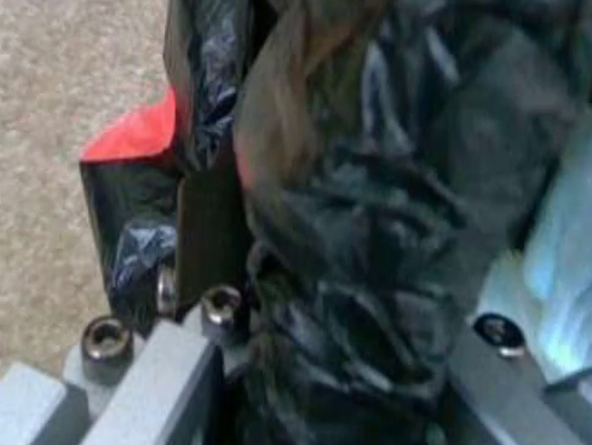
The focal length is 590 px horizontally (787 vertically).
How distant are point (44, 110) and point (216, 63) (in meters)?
0.270

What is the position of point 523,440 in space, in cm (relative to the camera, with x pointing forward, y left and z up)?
(8.4, -2.9, -2.1)

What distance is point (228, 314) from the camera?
10.1cm

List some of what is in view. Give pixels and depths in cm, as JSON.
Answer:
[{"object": "black bag", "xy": [400, 90], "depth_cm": 6.4}]

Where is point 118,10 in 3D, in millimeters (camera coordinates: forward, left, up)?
(391, 123, 110)

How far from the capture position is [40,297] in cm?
32.9

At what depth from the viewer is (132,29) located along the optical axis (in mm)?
391

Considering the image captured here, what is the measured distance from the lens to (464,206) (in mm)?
69

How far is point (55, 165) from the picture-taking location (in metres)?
0.351

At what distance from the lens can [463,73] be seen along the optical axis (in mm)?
64

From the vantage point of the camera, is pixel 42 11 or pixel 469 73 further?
pixel 42 11

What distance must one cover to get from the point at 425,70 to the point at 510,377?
4.3 cm

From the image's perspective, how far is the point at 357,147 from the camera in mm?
67

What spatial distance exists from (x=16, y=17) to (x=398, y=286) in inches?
14.60

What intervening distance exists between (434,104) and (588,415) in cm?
4.7

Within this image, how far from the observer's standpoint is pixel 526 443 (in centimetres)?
8.3

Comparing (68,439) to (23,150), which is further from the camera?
(23,150)
